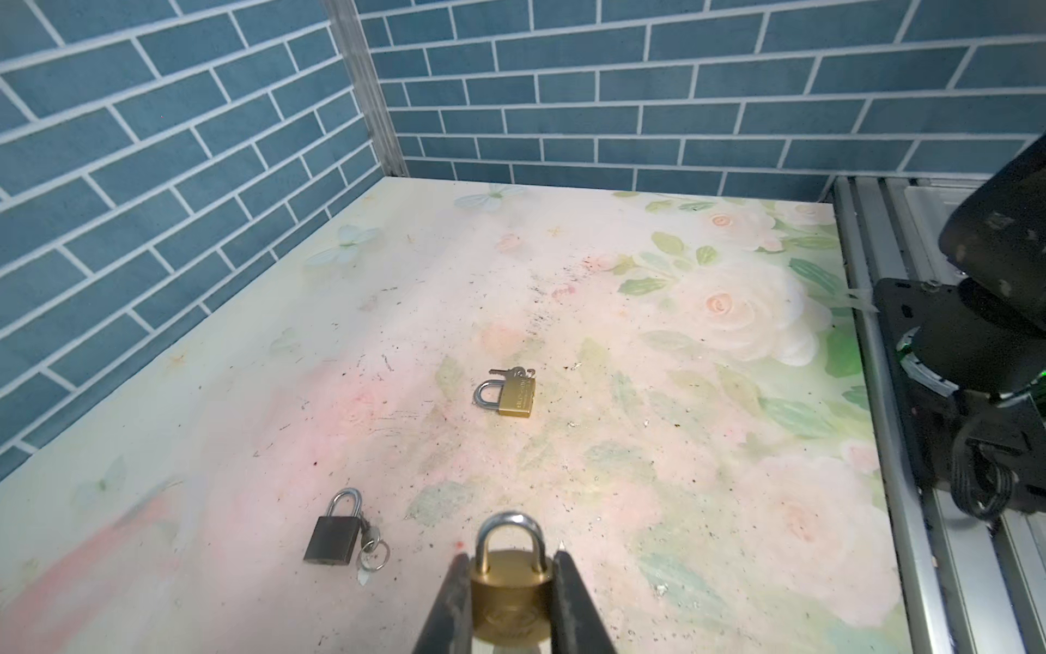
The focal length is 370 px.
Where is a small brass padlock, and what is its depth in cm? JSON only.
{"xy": [514, 403], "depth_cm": 31.7}
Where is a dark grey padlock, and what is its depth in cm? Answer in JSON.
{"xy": [335, 532], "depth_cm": 26.4}
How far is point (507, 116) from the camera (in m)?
0.60
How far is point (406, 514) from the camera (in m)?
0.28
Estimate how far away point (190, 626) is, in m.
0.25
